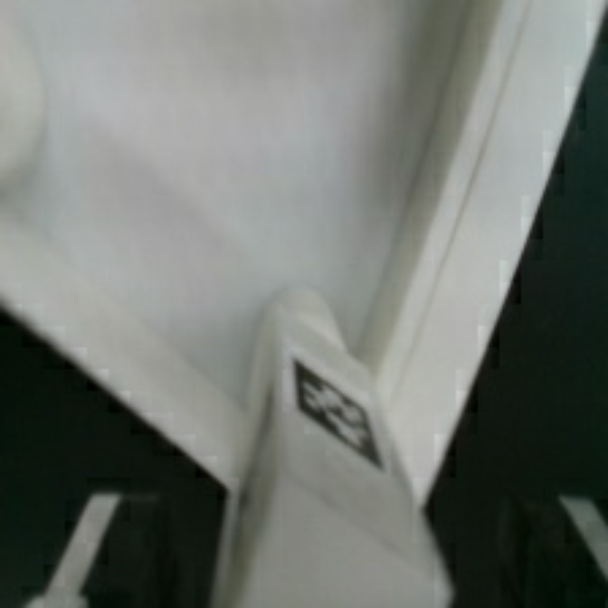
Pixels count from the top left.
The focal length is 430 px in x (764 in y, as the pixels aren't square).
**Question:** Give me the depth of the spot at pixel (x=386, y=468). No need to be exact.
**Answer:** 10 cm

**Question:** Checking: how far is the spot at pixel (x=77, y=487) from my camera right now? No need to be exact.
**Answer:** 16 cm

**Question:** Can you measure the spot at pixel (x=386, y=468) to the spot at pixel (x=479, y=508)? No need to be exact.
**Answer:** 10 cm

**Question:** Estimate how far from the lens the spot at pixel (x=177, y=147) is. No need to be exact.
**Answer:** 15 cm

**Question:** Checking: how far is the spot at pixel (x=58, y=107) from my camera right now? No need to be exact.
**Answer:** 14 cm

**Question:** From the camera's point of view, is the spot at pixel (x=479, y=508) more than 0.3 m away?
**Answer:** No

